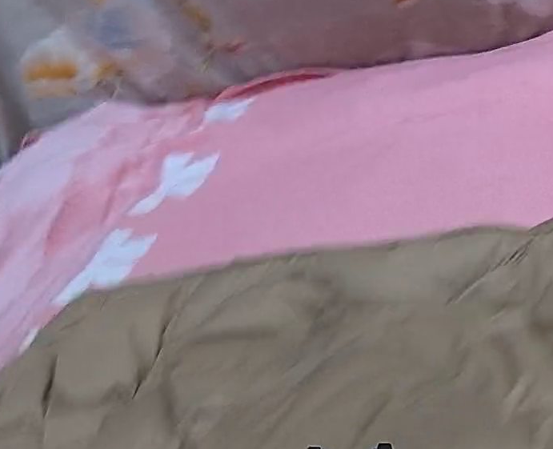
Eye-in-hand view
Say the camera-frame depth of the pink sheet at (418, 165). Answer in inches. Around 15.0 inches.
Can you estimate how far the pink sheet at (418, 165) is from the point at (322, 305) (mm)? ~211 millimeters
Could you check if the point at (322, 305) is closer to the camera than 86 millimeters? nope
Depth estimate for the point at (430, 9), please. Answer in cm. Roughly 55.7 centimeters.
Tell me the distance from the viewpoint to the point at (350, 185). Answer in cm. It's 39.8 centimeters away.
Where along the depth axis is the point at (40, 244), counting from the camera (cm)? Looks like 58.8 centimeters.
